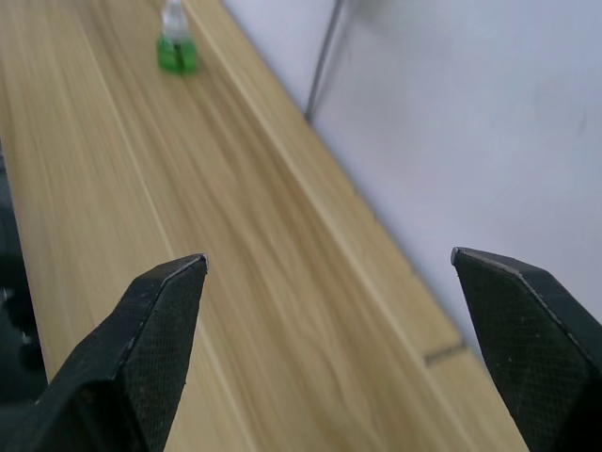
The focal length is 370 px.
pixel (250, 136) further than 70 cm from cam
No
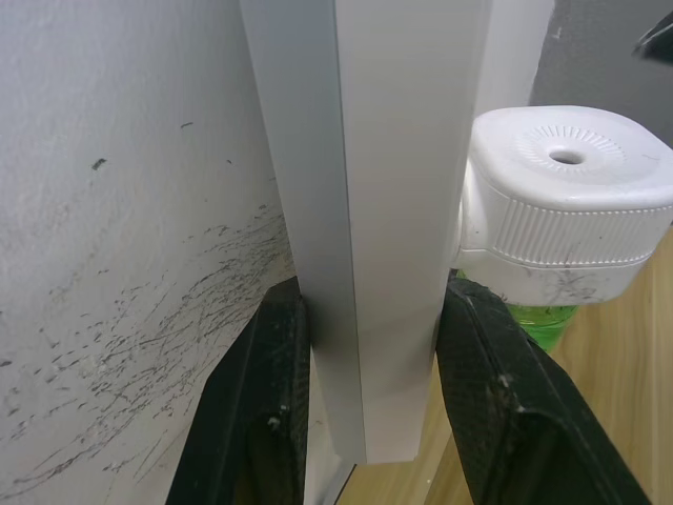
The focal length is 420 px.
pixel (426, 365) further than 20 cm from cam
No
